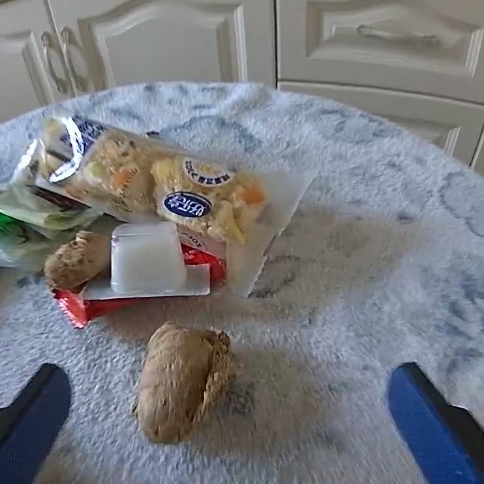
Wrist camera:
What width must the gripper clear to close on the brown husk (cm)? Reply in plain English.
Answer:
The estimated width of the brown husk is 2.8 centimeters.
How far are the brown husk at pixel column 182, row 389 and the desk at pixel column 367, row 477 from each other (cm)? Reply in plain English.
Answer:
Measured point to point, the brown husk and the desk are 7.0 centimeters apart.
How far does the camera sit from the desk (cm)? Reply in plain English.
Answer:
Seen from the camera, the desk lies at a depth of 11.5 centimeters.
